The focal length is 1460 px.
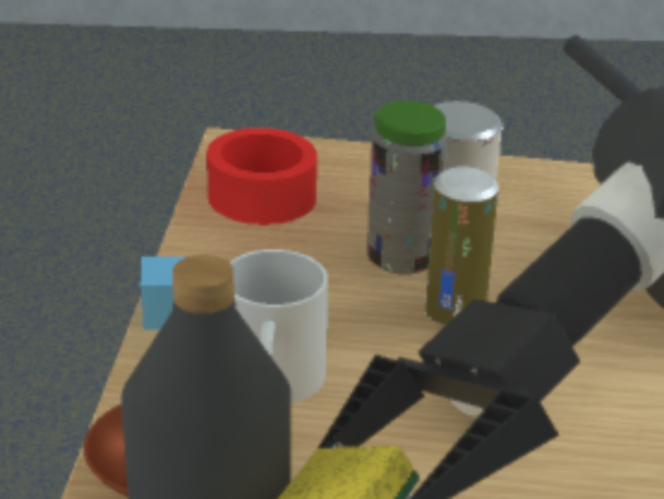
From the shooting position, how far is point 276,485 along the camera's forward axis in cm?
80.1

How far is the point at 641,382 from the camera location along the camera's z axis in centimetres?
120.1

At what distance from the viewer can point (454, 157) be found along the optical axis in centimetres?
134.1

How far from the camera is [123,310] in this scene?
9.353 ft

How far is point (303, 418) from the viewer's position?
1153 mm

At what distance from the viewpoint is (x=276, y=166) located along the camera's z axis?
1.46m

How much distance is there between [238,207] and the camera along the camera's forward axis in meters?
1.39
